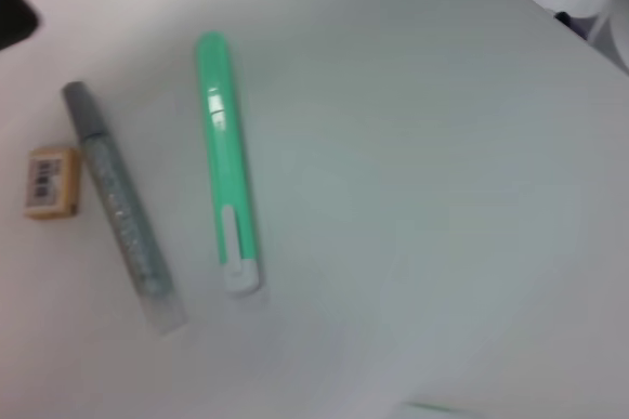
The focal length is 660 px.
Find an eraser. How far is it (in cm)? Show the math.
Position in the image: (51, 181)
Edge pixels: (50, 219), (56, 147)
Apparent span = sqrt((56 - 50)^2 + (219 - 147)^2) = 72 px
True span ≈ 3.4 cm
Distance from the camera = focal length * true span / apparent span = 660 * 3.4 / 72 = 31.2 cm
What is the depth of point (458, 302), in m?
0.269
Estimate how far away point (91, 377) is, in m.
0.293
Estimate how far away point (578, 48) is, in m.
0.288
